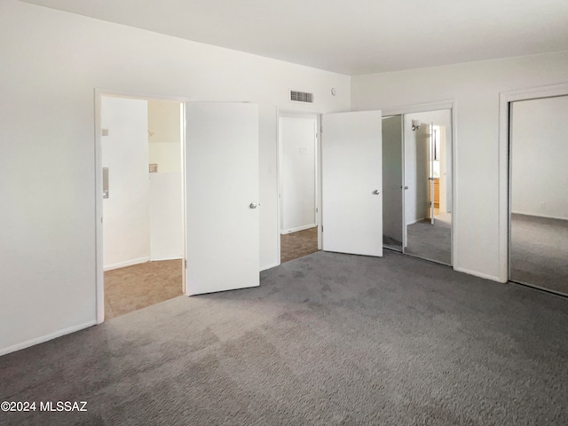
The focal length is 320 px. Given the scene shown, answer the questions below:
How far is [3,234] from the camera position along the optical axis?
90.7 inches

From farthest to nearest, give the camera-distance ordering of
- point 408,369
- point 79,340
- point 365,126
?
1. point 365,126
2. point 79,340
3. point 408,369

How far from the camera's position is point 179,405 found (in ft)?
5.74

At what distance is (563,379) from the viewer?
1.91 metres

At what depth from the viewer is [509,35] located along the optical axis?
2.90 metres

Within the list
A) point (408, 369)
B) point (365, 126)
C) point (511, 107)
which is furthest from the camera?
point (365, 126)

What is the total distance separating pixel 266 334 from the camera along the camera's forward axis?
97.8 inches

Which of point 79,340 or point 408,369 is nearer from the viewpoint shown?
point 408,369

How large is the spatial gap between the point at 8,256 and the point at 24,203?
397 mm

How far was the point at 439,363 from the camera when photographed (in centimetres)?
208

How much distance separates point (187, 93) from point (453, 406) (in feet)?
10.9

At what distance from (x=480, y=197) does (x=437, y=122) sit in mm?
1086

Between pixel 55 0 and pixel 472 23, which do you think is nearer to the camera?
pixel 55 0

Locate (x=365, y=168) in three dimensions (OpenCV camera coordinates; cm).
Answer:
(114, -63, 445)

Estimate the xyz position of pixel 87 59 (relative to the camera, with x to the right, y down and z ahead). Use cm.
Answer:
(-161, -126, 260)

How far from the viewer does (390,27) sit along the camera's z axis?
2.87 m

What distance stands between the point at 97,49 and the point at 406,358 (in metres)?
3.39

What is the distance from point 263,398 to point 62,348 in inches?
64.3

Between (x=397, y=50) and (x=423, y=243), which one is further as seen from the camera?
(x=423, y=243)

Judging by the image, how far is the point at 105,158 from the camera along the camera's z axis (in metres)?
4.07

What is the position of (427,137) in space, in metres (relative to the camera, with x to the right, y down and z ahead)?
(1.92, -1.02, 4.24)

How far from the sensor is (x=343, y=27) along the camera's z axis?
289cm

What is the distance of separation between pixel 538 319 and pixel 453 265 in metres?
1.36
